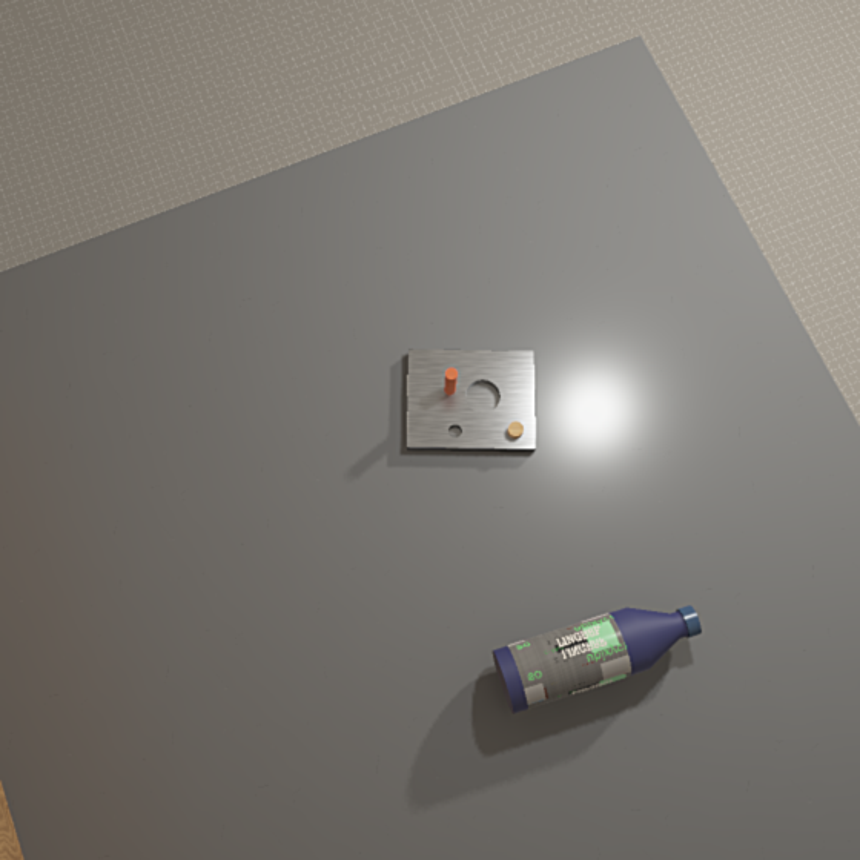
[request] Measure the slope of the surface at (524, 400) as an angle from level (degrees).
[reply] 0
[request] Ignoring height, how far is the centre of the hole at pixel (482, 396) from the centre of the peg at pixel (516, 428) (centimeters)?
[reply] 5.2
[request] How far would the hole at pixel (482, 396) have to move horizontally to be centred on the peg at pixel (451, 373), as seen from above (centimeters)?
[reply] 3.6
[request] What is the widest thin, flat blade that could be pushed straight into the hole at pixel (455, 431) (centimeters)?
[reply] 1.5
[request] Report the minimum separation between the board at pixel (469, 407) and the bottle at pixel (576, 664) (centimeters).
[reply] 18.5
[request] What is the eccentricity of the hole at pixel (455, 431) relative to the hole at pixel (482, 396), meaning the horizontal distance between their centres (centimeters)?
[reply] 4.9
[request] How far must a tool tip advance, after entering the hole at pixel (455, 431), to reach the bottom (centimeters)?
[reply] 1.3
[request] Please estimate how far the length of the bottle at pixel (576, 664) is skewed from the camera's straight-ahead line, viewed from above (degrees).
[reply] 71
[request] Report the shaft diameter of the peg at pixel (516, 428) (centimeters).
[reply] 1.7
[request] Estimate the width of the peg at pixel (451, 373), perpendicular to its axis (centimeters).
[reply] 1.3
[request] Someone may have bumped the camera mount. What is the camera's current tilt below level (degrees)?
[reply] 74
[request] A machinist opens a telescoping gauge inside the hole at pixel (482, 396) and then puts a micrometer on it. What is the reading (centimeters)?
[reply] 3.7
